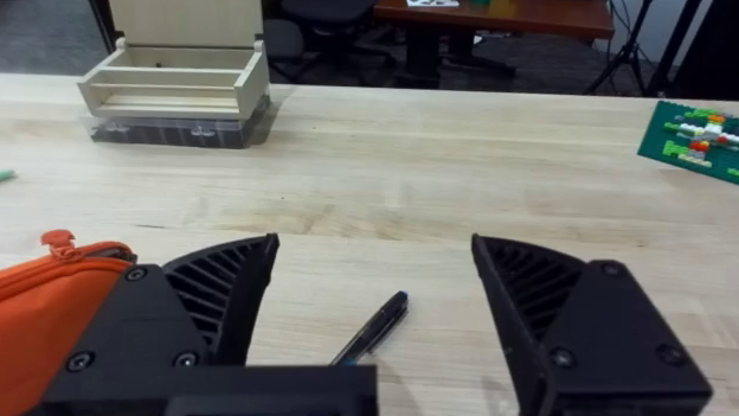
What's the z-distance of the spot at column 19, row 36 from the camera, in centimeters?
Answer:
292.0 cm
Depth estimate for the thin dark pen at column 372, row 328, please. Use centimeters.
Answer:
32.0 cm
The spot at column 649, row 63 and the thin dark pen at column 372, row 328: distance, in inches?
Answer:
118.5 in
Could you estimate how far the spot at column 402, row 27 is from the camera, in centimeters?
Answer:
135.8 cm
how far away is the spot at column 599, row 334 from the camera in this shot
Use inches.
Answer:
4.4 in
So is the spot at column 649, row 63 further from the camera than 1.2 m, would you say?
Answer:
yes
